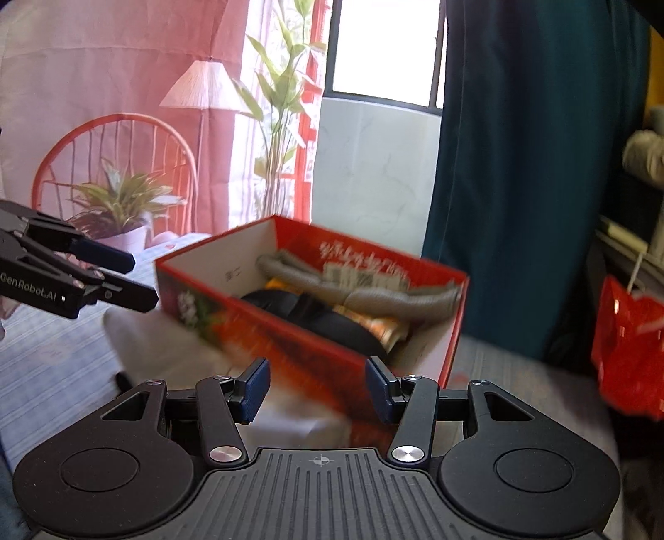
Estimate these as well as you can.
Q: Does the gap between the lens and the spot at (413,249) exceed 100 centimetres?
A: yes
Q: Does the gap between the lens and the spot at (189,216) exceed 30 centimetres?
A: yes
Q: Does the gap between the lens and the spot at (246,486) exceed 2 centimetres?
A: yes
